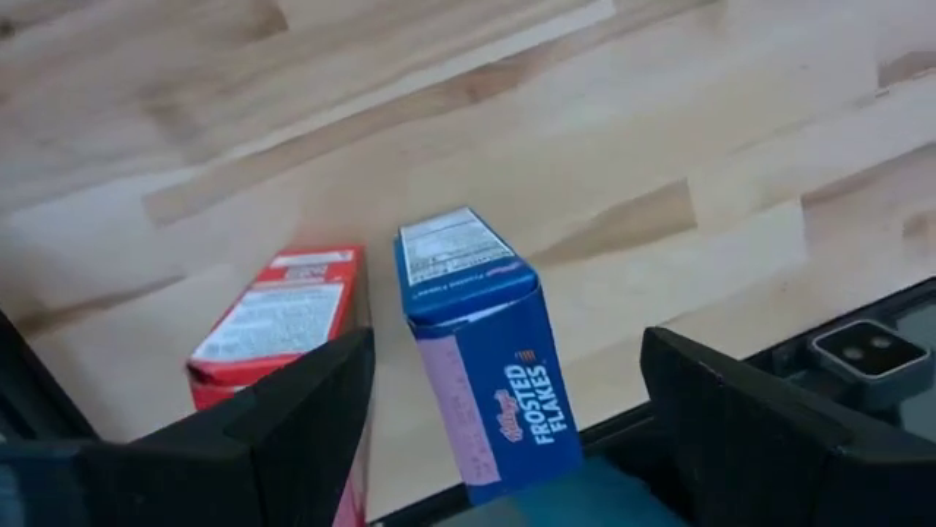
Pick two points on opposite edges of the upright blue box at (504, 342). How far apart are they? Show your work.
Physical size ≈ 3.9 cm
Edge pixels: (426, 370), (550, 326)
Size in the image = sqrt((550 - 426)^2 + (370 - 326)^2) = 132 px
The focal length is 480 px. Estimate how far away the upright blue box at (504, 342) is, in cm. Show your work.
Distance from the camera = focal length * physical size / size in the image = 480 * 3.9 / 132 = 14.2 cm
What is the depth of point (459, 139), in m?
0.24
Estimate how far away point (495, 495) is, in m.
0.15
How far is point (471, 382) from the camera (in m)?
0.14
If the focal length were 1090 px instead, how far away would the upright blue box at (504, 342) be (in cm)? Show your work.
Distance from the camera = focal length * physical size / size in the image = 1090 * 3.9 / 132 = 32.2 cm
